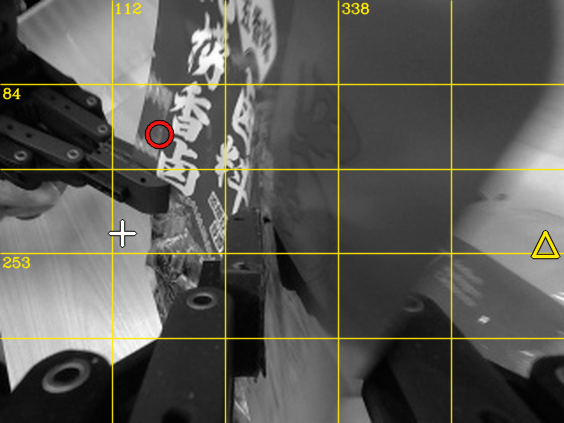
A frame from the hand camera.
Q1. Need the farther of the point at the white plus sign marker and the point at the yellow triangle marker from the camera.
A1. The point at the white plus sign marker

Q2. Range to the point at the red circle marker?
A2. 17.6 cm

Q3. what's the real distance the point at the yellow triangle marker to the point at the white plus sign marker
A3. 27.1 cm

